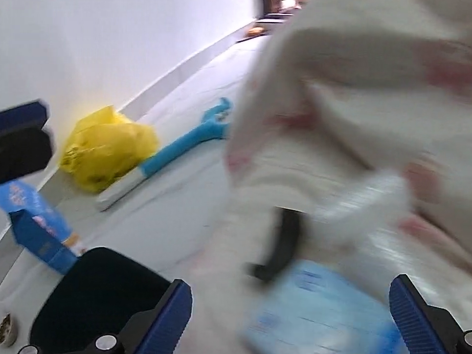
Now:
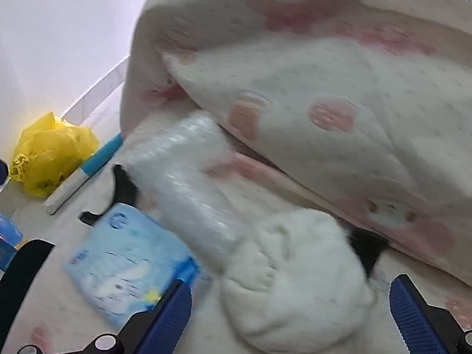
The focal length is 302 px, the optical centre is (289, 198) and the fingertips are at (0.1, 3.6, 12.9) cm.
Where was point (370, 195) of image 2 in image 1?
out of view
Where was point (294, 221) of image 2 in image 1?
out of view
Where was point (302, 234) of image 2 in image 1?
out of view
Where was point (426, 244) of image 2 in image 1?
out of view
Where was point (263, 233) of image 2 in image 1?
[465, 303]
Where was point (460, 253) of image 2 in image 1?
out of view
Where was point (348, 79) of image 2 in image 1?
out of view
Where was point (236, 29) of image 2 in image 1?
[398, 75]
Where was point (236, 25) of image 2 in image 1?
[399, 71]
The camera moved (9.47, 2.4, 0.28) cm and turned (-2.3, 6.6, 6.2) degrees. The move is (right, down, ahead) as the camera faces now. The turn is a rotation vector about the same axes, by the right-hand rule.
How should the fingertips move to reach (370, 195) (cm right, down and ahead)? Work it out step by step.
Match in image 1: out of view, so can't triangulate
Depth by eye ≈ 16.2 cm
Right of the camera = (x − centre x) × depth ÷ focal length = (370 − 289) × 16.2 ÷ 302 = 4.3 cm
Down from the camera = (y − centre y) × depth ÷ focal length = (195 − 198) × 16.2 ÷ 302 = -0.2 cm
Offset = (right, down, depth) − fingertips = (4.3, -0.2, 16.2) − (0.1, 3.6, 12.9) = (4.2, -3.8, 3.3) cm
Between the fingers? no
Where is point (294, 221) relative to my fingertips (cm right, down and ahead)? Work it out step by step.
Match in image 1: out of view, so can't triangulate
Depth by eye ≈ 14.2 cm
Right of the camera = (x − centre x) × depth ÷ focal length = (294 − 289) × 14.2 ÷ 302 = 0.2 cm
Down from the camera = (y − centre y) × depth ÷ focal length = (221 − 198) × 14.2 ÷ 302 = 1.1 cm
Offset = (right, down, depth) − fingertips = (0.2, 1.1, 14.2) − (0.1, 3.6, 12.9) = (0.1, -2.5, 1.3) cm
Between the fingers? no
